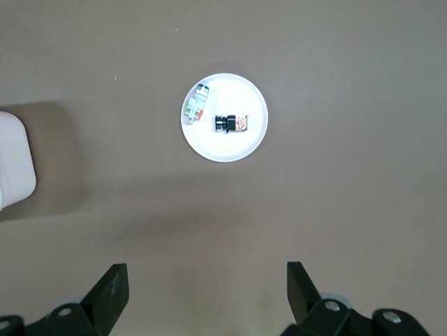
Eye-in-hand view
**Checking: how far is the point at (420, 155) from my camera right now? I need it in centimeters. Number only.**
58.7

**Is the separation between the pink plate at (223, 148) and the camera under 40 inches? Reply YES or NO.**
YES

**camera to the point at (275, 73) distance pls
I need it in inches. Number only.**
22.5

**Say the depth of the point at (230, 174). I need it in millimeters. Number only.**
604

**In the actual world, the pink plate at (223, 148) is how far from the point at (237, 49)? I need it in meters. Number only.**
0.209

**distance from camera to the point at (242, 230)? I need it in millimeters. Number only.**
621

